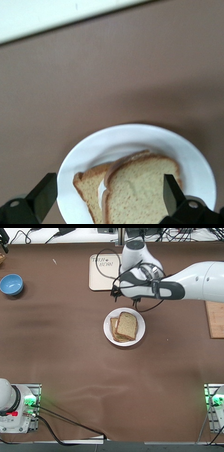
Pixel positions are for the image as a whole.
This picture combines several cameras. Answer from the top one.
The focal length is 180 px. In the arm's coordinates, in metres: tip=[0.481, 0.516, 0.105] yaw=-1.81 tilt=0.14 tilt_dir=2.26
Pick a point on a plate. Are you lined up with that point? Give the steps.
Plate: at (137, 140)
Spot straight below the gripper: (120, 142)
Offset right in the picture ≈ 0.024 m
Offset up in the picture ≈ 0.004 m
Picture right, in the arm's axes = (cos(yaw), sin(yaw)) = (cos(-1.81), sin(-1.81)) = (-0.237, -0.972)
Picture up, in the arm's axes = (-sin(yaw), cos(yaw)) = (0.972, -0.237)
Move = offset right * picture right + offset up * picture up = 0.024 * (-0.237, -0.972) + 0.004 * (0.972, -0.237) = (-0.002, -0.024) m
Goal = tip + move = (0.481, 0.516) + (-0.002, -0.024) = (0.479, 0.492) m
Distance to move = sqrt((-0.002)^2 + (-0.024)^2) = 0.024 m
Lined up (within 0.02 m)? 0.024 >= 0.02, so no
